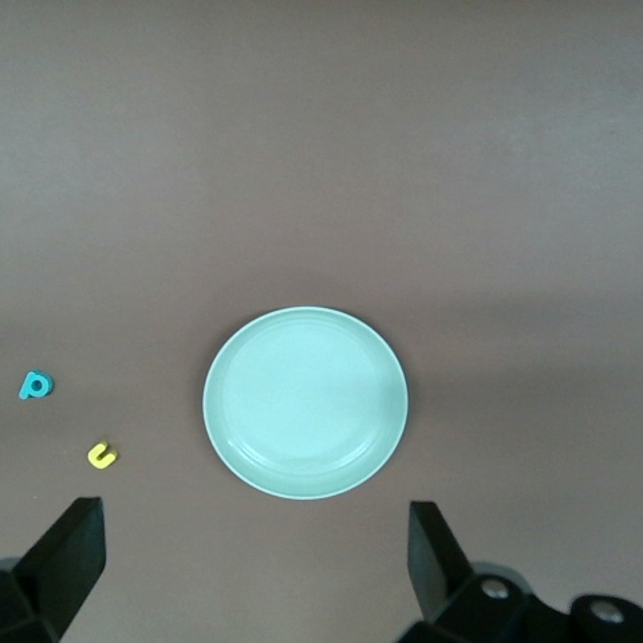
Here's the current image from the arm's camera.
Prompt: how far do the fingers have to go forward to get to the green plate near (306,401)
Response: 0.353 meters

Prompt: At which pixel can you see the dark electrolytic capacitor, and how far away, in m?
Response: can't see any dark electrolytic capacitor

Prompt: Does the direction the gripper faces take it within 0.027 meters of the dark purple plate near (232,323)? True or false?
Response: not in frame

